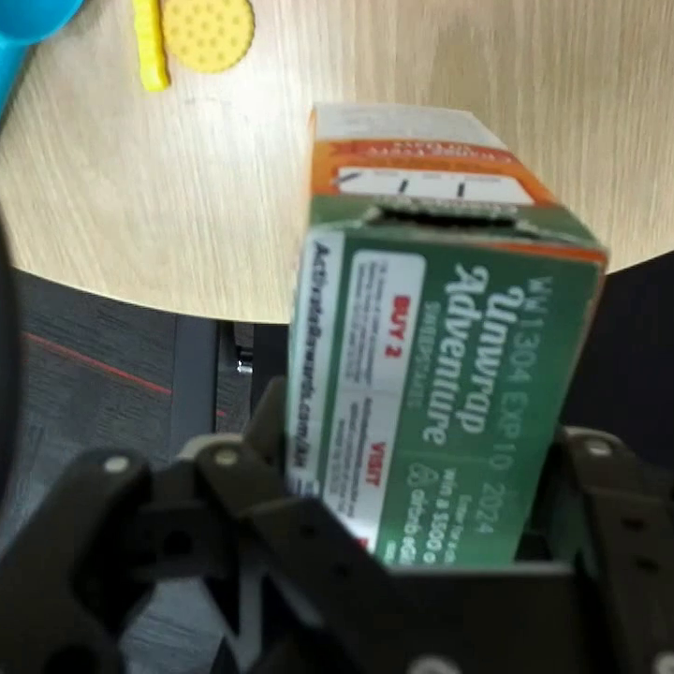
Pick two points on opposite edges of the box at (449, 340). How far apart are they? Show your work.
Real span ≈ 4.8 cm
Edge pixels: (292, 324), (577, 353)
Apparent span = √((577 − 292)² + (353 − 324)²) = 286 px
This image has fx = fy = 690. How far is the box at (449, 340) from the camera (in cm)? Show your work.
Depth = focal length × real span / apparent span = 690 × 4.8 / 286 = 11.6 cm
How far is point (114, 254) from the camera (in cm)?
42.5
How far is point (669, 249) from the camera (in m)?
0.390
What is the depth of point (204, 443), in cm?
12.6
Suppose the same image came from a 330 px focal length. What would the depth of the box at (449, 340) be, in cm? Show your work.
Depth = focal length × real span / apparent span = 330 × 4.8 / 286 = 5.5 cm
